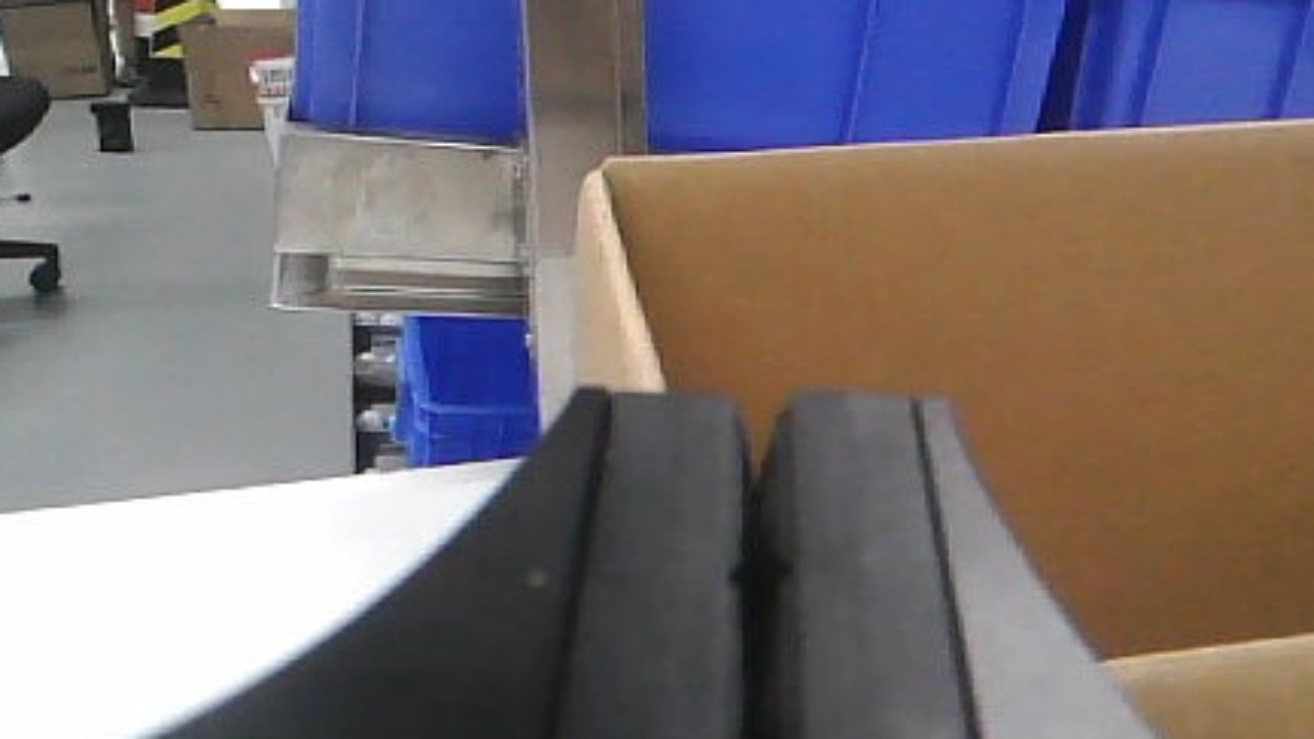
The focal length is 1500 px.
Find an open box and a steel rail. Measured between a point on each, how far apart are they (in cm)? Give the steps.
Open box: at (1248, 363), depth ≈ 51.6 cm
Steel rail: at (399, 223), depth ≈ 84.0 cm
Difference in the image plane ≈ 36.3 cm
Depth difference = 84.0 - 51.6 = 32.4 cm
Total distance = √(difference in the image plane² + depth difference²) = √(36.3² + 32.4²) = 48.7 cm
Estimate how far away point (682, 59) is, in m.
0.87
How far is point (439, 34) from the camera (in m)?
0.83
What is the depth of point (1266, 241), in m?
0.51
